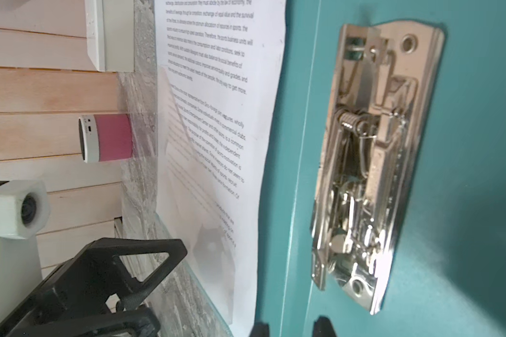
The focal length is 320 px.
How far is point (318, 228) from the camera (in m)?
0.13
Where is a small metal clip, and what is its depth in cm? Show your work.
Location: (386, 55)
Edges: (335, 279), (395, 21)
Apparent size = sqrt((395 - 335)^2 + (279 - 21)^2) = 265 px
Actual size: about 9.6 cm
Depth = focal length * actual size / apparent size = 320 * 9.6 / 265 = 11.6 cm
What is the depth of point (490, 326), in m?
0.09
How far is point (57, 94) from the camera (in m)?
0.53
